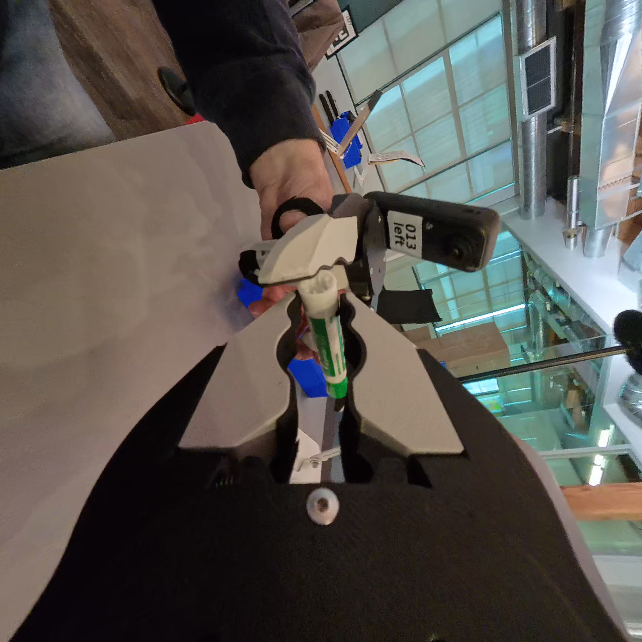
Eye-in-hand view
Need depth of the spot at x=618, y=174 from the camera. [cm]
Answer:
264.6
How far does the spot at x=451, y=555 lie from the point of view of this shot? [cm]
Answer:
4.4
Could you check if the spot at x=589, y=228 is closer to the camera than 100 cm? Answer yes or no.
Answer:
no
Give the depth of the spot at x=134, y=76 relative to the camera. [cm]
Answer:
136.8
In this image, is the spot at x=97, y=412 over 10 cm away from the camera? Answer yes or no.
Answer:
yes
